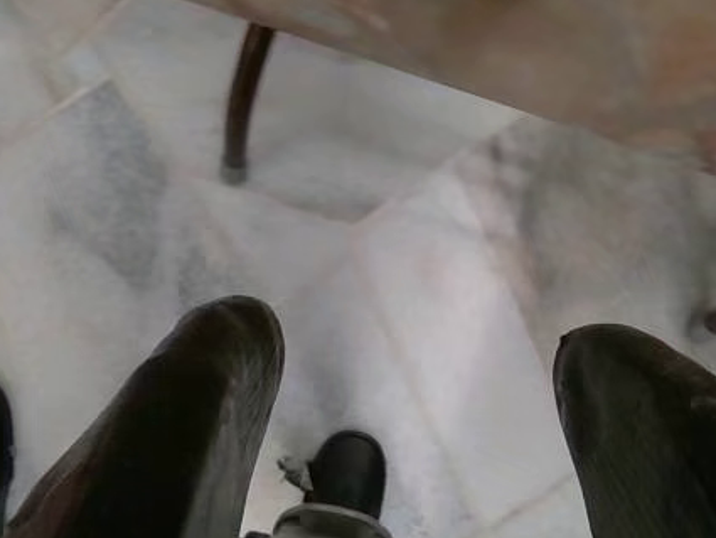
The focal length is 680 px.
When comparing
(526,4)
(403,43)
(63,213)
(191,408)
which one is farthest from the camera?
(63,213)

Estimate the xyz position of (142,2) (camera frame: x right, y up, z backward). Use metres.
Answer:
(-0.206, 0.252, -0.650)

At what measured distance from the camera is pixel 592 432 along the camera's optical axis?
8.8cm

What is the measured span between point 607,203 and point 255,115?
0.349 m

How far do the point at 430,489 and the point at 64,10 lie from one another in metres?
0.571

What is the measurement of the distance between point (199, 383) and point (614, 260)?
63.6 cm

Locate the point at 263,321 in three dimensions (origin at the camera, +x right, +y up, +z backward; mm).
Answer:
(-14, -8, -97)

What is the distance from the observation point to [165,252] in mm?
638

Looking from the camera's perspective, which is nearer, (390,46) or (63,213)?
(390,46)

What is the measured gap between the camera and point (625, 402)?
0.079 metres

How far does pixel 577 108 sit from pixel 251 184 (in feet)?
1.162

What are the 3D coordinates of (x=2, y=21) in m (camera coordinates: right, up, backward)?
(-0.337, 0.234, -0.648)

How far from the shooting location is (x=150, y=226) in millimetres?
639

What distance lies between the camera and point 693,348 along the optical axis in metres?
0.642

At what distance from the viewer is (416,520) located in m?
0.626

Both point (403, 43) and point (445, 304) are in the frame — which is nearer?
point (403, 43)

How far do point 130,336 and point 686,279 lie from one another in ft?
1.759

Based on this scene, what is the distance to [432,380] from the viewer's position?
2.092ft

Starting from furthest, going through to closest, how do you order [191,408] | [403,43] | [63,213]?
[63,213] → [403,43] → [191,408]

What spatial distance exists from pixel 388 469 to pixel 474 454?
83 mm

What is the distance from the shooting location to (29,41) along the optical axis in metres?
0.647

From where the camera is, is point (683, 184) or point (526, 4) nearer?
point (526, 4)

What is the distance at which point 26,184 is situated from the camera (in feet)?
2.095
